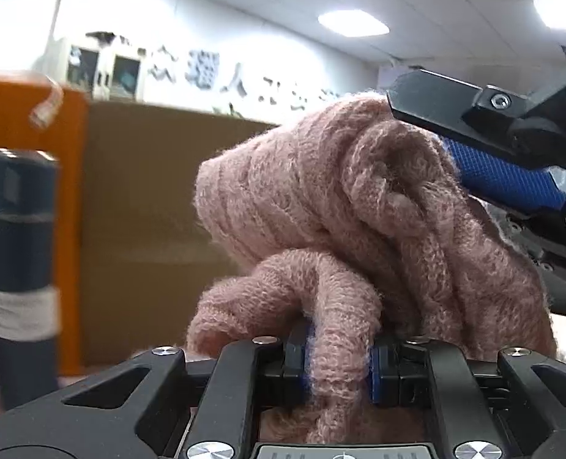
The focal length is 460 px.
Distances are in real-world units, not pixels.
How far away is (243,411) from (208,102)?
4.663m

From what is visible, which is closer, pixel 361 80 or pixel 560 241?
pixel 560 241

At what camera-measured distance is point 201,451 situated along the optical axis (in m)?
0.065

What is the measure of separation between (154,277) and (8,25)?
3734 millimetres

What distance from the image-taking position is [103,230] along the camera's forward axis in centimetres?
43.2

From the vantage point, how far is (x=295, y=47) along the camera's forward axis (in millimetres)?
5021

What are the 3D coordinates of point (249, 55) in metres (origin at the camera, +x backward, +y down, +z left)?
(-4.641, -1.839, 0.389)

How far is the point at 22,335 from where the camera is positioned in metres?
0.313

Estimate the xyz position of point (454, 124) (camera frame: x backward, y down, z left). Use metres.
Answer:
(-0.129, -0.032, -0.051)

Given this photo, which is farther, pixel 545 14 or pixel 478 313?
pixel 545 14

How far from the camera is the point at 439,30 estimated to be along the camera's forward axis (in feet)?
14.079

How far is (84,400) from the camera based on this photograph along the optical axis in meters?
0.080

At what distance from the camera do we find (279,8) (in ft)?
14.188

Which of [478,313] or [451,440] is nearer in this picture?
[451,440]

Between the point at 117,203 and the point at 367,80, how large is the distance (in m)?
5.886

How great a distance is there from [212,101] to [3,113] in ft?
14.383

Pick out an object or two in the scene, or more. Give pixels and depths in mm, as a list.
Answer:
- brown cardboard box (148, 216): 457 mm
- dark cylindrical bottle (17, 264): 307 mm
- pink knit sweater (344, 209): 133 mm

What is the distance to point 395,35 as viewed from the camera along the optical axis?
4696mm
